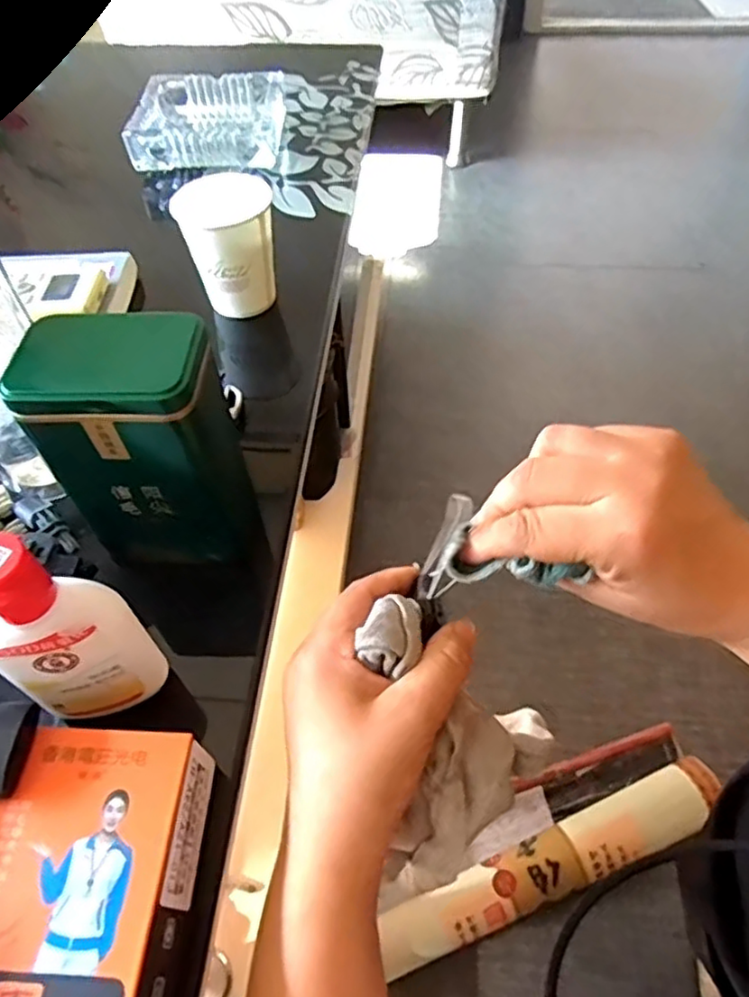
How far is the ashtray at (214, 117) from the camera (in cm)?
69.0
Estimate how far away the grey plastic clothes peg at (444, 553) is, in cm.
29.9
